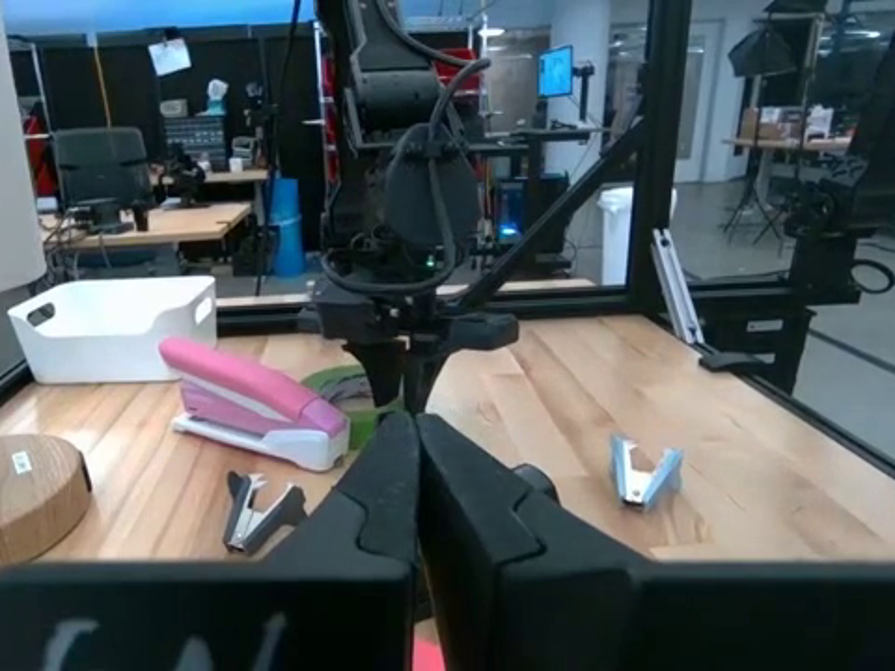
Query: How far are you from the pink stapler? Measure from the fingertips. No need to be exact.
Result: The fingertips are 0.38 m from the pink stapler.
